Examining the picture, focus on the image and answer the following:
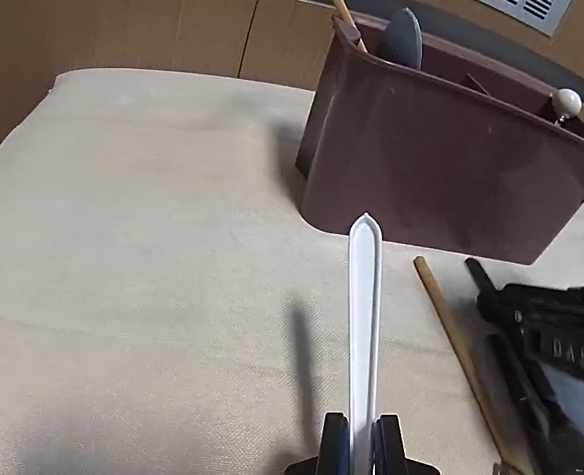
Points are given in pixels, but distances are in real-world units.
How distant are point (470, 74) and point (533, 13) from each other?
0.199 meters

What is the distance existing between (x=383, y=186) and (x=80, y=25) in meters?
0.320

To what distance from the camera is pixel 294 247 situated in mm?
233

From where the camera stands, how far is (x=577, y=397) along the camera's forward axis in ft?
0.637

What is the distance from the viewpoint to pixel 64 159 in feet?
0.824

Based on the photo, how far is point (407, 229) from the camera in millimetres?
250

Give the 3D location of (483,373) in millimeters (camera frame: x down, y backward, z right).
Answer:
(66, -194, 95)

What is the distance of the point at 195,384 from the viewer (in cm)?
16.1

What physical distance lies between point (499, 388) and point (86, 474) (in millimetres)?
189

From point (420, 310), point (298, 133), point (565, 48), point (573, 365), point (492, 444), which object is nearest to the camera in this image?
point (573, 365)

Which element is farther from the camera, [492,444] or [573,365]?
[492,444]

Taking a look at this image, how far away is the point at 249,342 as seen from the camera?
0.182 m

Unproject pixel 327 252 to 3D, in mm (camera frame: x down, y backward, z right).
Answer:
(8, -236, 19)

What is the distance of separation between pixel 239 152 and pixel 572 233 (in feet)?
0.946

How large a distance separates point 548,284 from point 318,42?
0.288 metres

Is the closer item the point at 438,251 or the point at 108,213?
the point at 108,213

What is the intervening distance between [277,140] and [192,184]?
86mm

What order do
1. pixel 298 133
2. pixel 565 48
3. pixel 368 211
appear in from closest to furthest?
pixel 368 211 → pixel 298 133 → pixel 565 48

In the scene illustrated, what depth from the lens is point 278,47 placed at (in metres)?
0.380

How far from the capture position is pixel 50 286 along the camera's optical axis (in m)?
0.180

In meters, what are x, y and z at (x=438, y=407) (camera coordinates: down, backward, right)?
(0.075, -0.175, 0.064)

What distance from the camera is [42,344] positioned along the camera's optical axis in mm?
158
